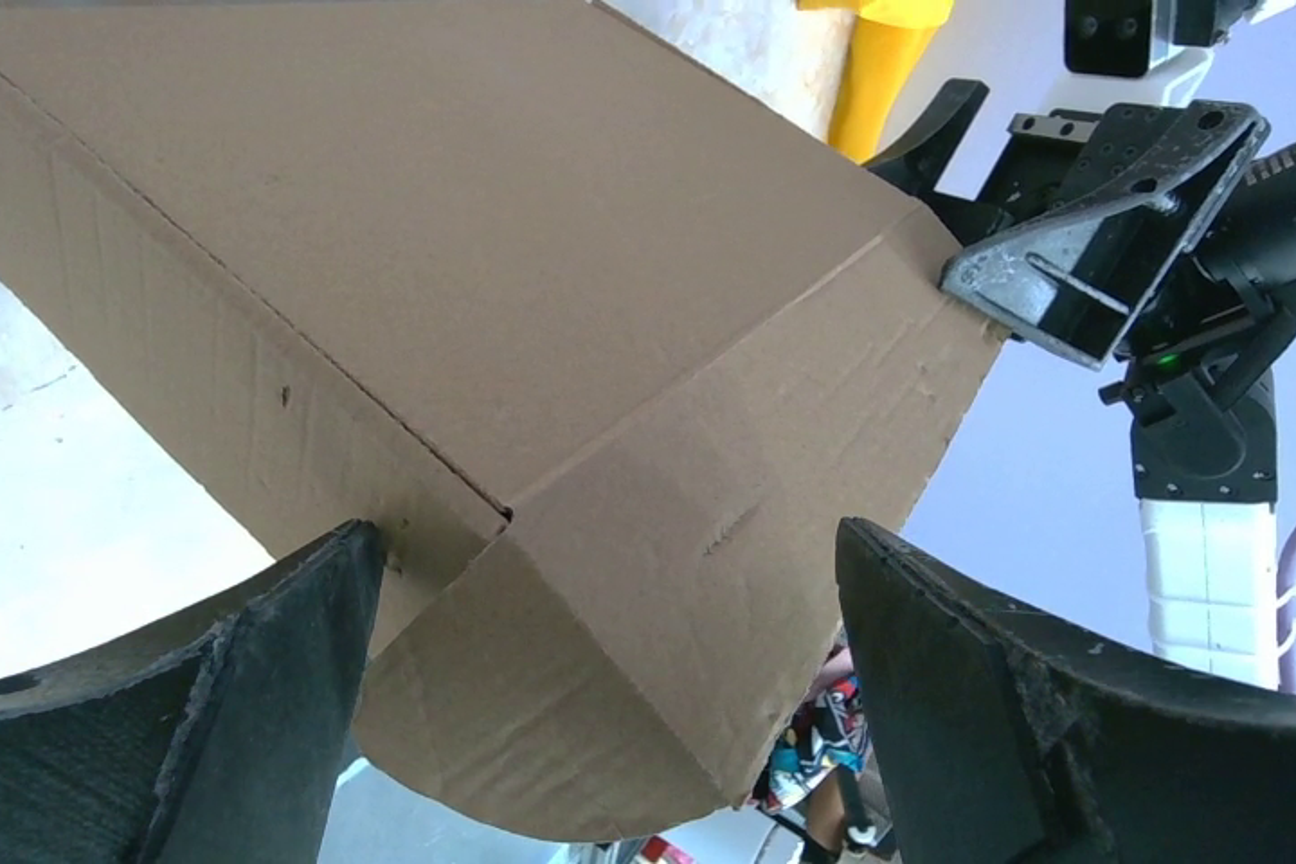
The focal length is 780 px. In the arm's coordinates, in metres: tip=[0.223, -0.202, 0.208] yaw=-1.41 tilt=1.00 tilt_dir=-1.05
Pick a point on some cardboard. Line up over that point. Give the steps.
Cardboard: pixel (492, 297)
Going straight down, the gripper lands at: (608, 533)
Gap right in the image ≈ 0.015 m (measured parallel to the ground, though from here the point appears left of the landing spot)
Gap up in the image ≈ 0.034 m
Image right, in the arm's axes = (cos(yaw), sin(yaw)) = (cos(-1.41), sin(-1.41)) = (0.160, -0.987)
Image up, in the arm's axes = (-sin(yaw), cos(yaw)) = (0.987, 0.160)
Move = gap right × image right + gap up × image up = 0.015 × (0.160, -0.987) + 0.034 × (0.987, 0.160) = (0.036, -0.009) m
Target = tip + move = (0.223, -0.202) + (0.036, -0.009) = (0.259, -0.211) m
Distance to move = √(0.036² + (-0.009)²) = 0.037 m
Lined up to begin with (within 0.02 m)? 0.037 ≥ 0.02, so no
